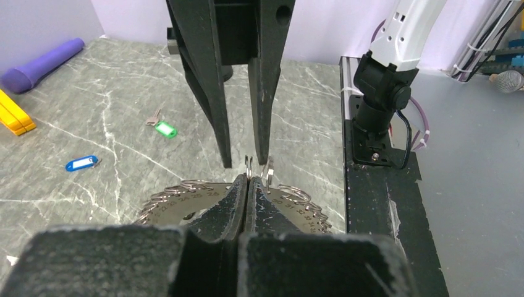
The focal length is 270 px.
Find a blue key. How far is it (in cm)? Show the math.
Pixel: (81, 163)
Edges: (65, 168), (97, 159)
Apparent size = √((97 - 65)² + (168 - 159)²) = 33 px
True size ≈ 5.2 cm
Depth = focal length × true size / apparent size = 270 × 5.2 / 33 = 42.5 cm
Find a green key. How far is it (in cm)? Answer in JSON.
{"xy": [164, 128], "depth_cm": 50.6}
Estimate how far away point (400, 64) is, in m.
0.385
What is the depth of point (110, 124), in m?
0.516
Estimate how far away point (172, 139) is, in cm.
49.4
